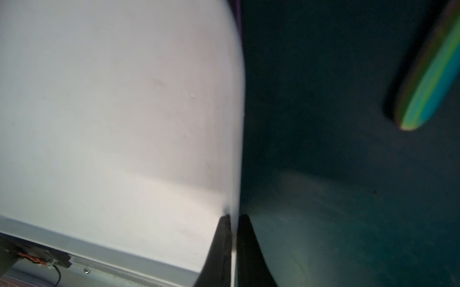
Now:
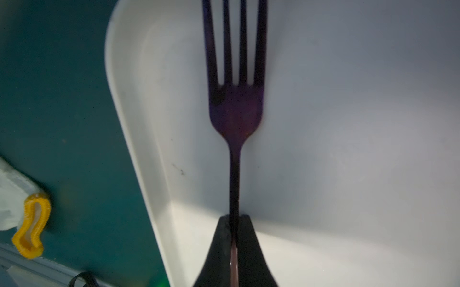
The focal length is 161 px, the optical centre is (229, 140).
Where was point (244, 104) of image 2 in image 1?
out of view
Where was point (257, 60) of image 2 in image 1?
out of view
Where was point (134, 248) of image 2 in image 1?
out of view
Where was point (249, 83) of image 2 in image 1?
out of view
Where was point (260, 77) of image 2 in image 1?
out of view
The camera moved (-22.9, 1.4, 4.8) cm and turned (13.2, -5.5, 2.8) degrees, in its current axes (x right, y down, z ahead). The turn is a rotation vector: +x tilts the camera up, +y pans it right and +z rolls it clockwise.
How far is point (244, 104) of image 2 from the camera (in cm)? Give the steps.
In image 1: out of view, so can't triangulate
Depth by eye ≈ 6.9 cm
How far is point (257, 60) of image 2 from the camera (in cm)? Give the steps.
In image 1: out of view, so can't triangulate
Depth by eye ≈ 6.3 cm
